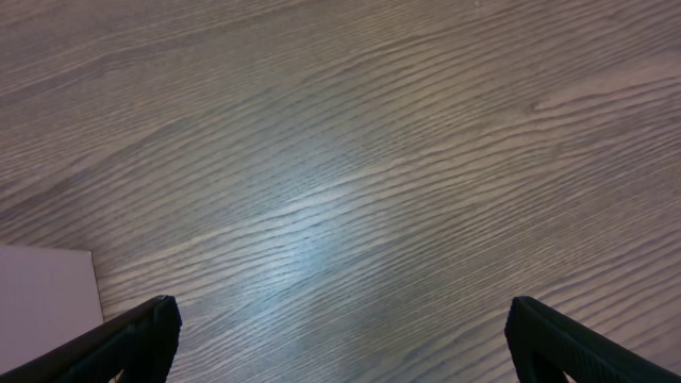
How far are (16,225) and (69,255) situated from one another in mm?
85

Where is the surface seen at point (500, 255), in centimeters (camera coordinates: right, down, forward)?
(15.2, 6.1, 32.1)

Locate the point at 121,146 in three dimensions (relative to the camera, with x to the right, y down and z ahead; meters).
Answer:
(-0.215, -0.044, 0.342)

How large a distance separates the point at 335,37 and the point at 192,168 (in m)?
0.205

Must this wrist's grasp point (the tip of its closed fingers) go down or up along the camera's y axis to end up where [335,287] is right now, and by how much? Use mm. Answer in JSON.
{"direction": "down", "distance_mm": 53}

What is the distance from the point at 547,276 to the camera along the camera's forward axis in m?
0.317

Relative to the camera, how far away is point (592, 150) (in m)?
0.347

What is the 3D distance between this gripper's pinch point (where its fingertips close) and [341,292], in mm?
224

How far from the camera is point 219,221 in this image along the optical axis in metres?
0.325

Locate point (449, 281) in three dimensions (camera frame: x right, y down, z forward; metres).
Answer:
(0.102, 0.083, 0.315)

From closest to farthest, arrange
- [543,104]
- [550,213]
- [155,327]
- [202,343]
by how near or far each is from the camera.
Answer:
[155,327]
[202,343]
[550,213]
[543,104]

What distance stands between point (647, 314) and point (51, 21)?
66.7 cm

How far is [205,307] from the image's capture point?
0.307 metres

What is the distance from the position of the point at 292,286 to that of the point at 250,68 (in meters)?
0.228

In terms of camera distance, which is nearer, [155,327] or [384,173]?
[155,327]

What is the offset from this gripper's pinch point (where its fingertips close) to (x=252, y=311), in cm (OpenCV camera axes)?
(-7.5, 7.3, 21.2)

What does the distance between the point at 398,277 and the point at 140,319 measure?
0.261 m

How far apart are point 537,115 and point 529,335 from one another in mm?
335

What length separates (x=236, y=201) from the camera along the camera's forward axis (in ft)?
1.082

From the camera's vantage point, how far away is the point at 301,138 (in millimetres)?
346

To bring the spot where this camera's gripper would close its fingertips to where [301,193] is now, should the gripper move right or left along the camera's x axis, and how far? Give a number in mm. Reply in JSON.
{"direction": "left", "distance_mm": 34}

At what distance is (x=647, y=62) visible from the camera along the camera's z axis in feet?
1.220

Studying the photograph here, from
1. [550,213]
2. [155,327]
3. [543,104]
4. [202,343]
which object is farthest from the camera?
[543,104]

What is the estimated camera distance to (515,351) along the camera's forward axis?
0.090m

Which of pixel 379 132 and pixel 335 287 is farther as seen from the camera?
pixel 379 132

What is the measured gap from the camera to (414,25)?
0.379 meters
